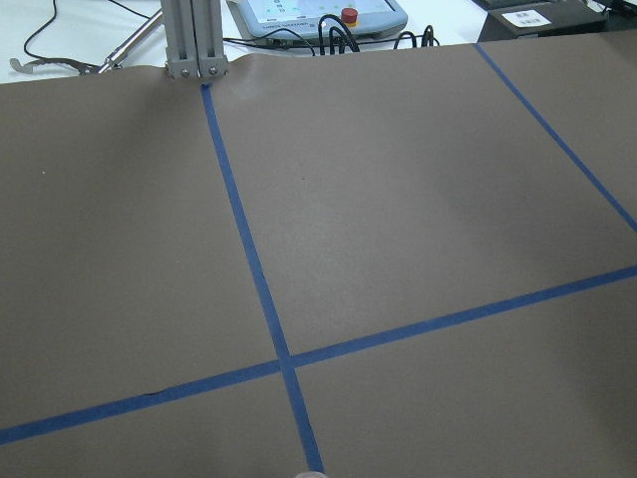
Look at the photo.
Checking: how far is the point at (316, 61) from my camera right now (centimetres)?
61.0 cm

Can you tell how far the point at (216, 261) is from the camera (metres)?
0.409 m

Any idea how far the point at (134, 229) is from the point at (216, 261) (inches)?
3.2 in

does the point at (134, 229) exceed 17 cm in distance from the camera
Yes

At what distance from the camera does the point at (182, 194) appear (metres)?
0.450 m

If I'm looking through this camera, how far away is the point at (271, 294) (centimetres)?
39.4 cm

